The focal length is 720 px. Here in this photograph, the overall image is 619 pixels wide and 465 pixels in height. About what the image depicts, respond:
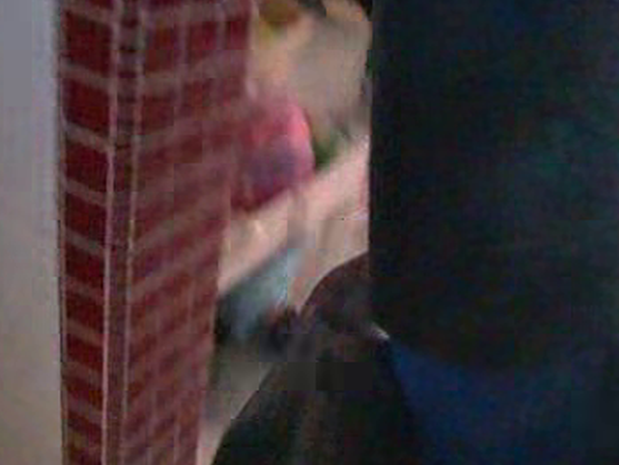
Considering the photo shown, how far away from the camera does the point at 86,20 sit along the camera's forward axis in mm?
541

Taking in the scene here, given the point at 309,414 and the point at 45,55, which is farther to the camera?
the point at 45,55

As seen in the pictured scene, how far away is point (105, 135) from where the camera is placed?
573mm

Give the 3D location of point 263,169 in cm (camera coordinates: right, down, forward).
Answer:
(-5.7, -8.1, 93.3)

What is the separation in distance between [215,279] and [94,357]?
0.153m

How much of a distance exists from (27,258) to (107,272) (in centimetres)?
10.9

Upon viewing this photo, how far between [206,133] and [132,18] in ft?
0.509

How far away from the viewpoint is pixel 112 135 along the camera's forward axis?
0.570m

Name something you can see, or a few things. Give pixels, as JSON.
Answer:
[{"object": "round shaft", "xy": [536, 91]}]

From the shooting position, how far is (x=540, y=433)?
0.214 ft

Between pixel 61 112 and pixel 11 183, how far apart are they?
0.370 feet

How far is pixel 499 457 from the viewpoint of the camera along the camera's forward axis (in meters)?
0.067

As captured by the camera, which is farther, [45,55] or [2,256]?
[2,256]

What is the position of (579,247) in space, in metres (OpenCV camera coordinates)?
(0.023, 0.001, 0.058)

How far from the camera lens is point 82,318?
67.7 cm

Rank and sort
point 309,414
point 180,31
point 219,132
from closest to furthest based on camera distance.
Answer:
point 309,414 → point 180,31 → point 219,132

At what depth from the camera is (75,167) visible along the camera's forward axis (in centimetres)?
60.5

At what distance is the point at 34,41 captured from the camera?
58.2 cm
